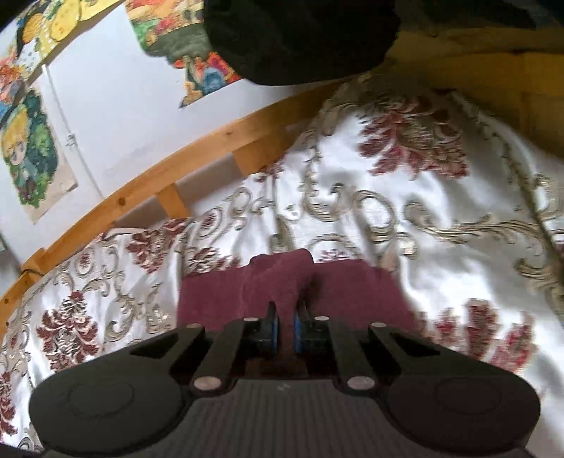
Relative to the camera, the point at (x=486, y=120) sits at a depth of 0.22 metres.
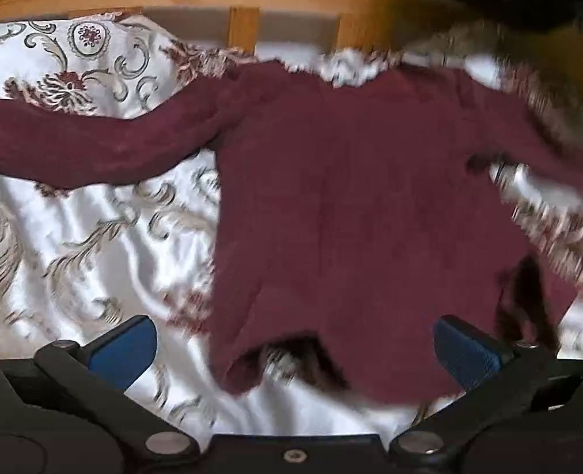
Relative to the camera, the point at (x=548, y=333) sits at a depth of 0.30 metres.
